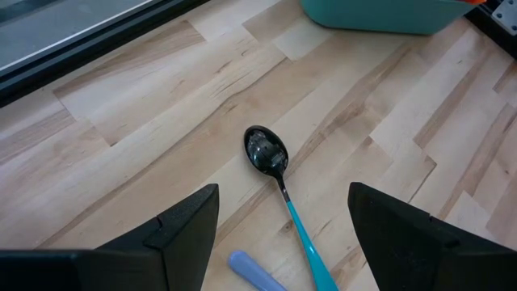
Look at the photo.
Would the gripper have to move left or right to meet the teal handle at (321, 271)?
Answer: Right
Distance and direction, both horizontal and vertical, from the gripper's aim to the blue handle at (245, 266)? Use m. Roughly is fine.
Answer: Left 0.02 metres, down 0.13 metres
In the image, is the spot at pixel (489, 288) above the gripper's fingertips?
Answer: No
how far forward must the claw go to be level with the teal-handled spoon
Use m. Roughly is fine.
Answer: 0.16 metres
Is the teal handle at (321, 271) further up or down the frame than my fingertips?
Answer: Down
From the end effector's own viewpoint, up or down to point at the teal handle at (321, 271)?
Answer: Down
